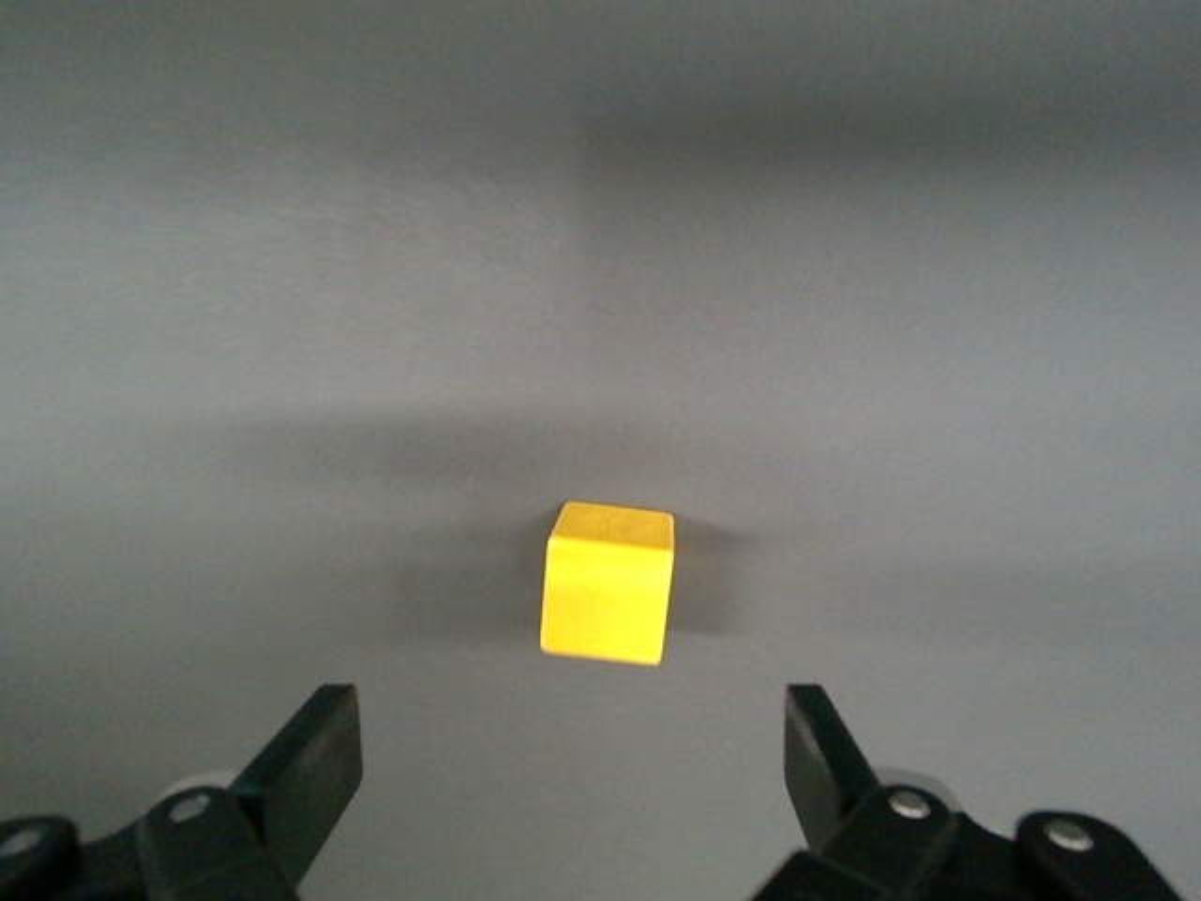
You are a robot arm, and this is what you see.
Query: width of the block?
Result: 4.7 centimeters
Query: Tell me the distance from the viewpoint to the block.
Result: 27.6 centimeters
